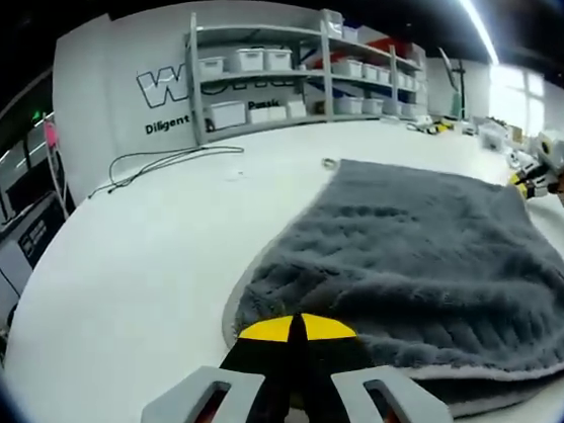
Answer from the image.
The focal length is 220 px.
what depth is the towel at (423, 253) at -> 135 millimeters
Relative to the camera, is the shelf at (292, 73) nearer than the white table at (130, 273)? -> no
Where along the depth axis is the spot at (298, 289), counting from the camera? -> 126 millimeters
In this picture, how far from the camera is the spot at (262, 276)? -> 141 millimeters
In terms of distance from the camera, does the spot at (335, 322) exceed the spot at (340, 271)? -> no
In this picture, how far from the camera is the spot at (251, 164)? -> 464 millimeters
What's the depth to the spot at (240, 236)? -> 219 millimeters
